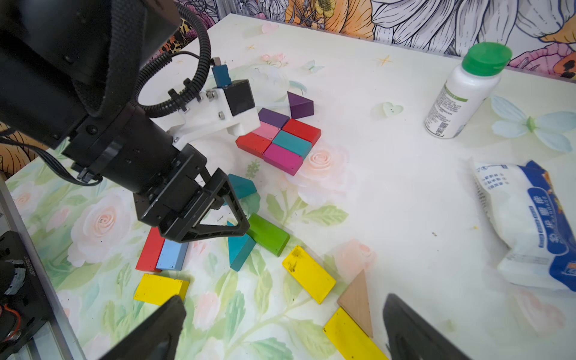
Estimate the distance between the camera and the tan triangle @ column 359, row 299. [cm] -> The tan triangle @ column 359, row 299 lies at roughly 20.2 centimeters from the camera.
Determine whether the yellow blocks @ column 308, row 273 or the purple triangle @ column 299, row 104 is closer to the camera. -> Between the yellow blocks @ column 308, row 273 and the purple triangle @ column 299, row 104, the one that comes first in depth is the yellow blocks.
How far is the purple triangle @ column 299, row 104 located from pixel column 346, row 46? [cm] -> The actual distance between the purple triangle @ column 299, row 104 and pixel column 346, row 46 is close to 22.2 centimeters.
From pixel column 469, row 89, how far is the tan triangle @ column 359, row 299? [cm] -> Going straight from pixel column 469, row 89 to the tan triangle @ column 359, row 299 covers 26.4 centimeters.
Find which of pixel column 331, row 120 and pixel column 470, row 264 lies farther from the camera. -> When pixel column 331, row 120 and pixel column 470, row 264 are compared by camera distance, the farther is pixel column 331, row 120.
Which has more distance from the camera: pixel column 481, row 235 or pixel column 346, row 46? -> Ranking pixel column 346, row 46 and pixel column 481, row 235 by depth, the farther comes out as pixel column 346, row 46.
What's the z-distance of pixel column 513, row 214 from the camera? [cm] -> From the lens, pixel column 513, row 214 is about 21.3 centimeters away.
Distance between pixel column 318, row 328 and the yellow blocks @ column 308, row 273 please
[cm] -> The real-world distance between pixel column 318, row 328 and the yellow blocks @ column 308, row 273 is approximately 5.3 centimeters.
